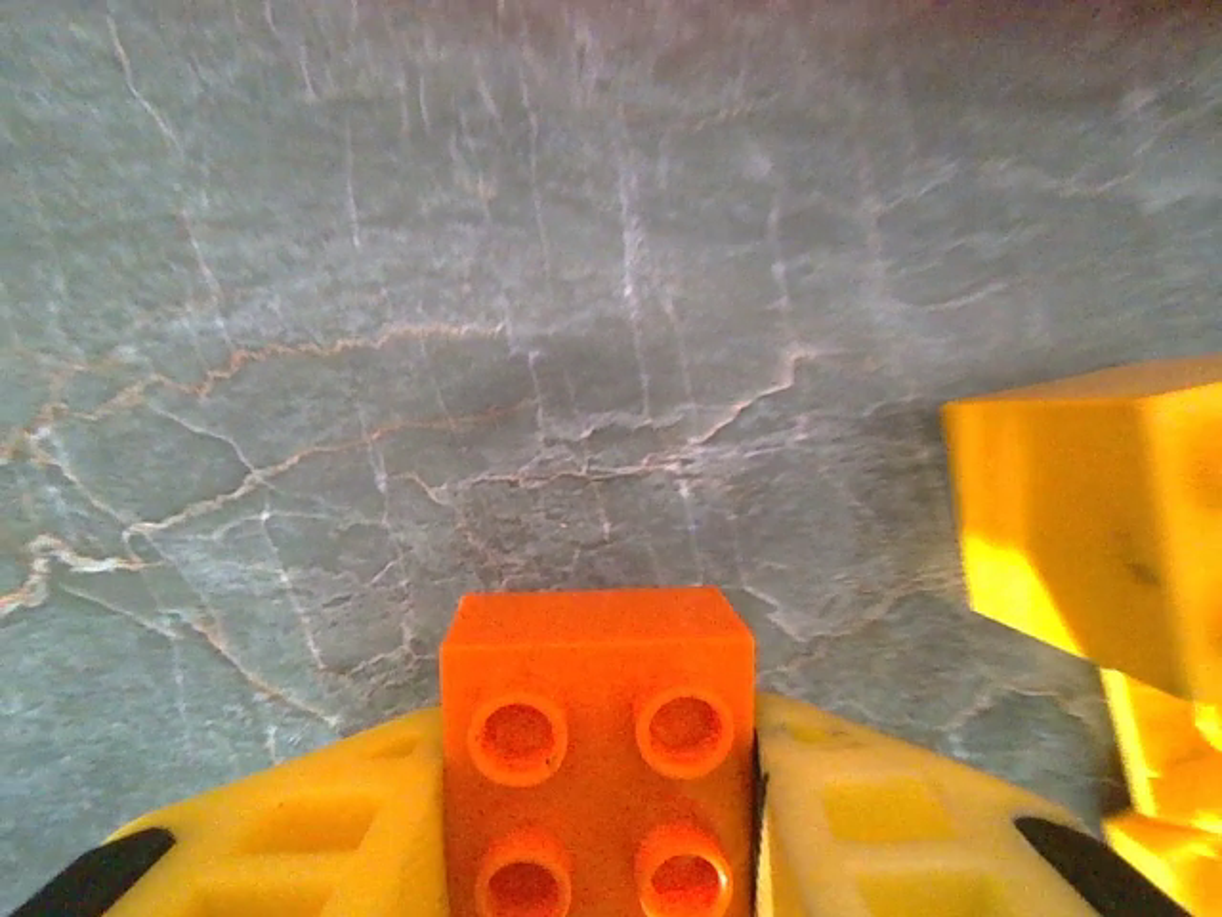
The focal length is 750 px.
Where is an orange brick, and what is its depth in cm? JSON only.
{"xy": [596, 669], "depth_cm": 7.5}
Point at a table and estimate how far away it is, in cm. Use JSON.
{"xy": [573, 287], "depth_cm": 10.4}
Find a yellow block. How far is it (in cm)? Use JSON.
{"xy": [1089, 516], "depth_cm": 8.4}
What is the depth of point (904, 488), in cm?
11.0
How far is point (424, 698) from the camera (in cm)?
10.6
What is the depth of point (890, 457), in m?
0.110
